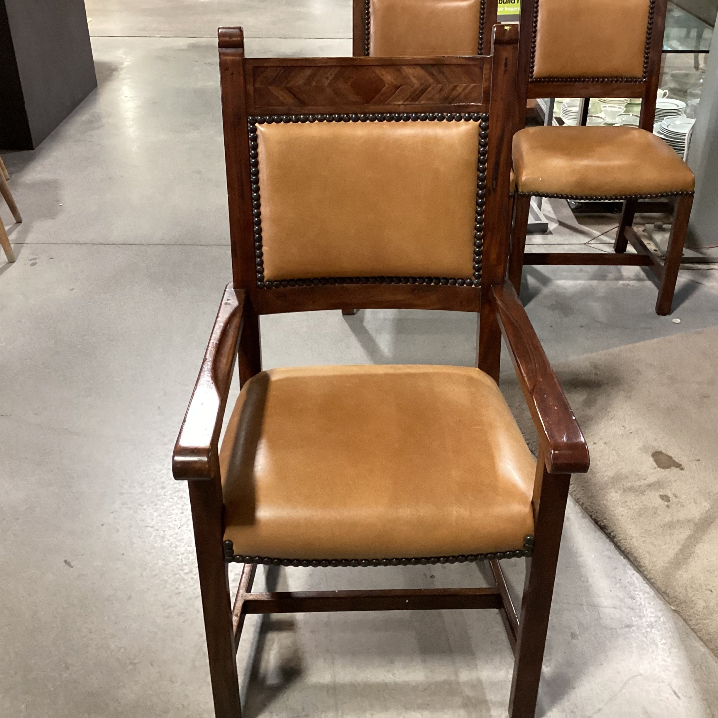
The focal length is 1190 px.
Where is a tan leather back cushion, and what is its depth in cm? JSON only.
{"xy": [367, 198], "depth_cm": 217.1}
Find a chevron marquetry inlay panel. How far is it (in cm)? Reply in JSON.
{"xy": [366, 86], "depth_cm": 213.2}
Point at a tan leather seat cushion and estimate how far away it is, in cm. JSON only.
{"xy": [375, 465], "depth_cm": 199.5}
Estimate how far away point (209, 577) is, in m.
1.94
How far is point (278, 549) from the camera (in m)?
1.91
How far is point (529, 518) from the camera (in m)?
1.91
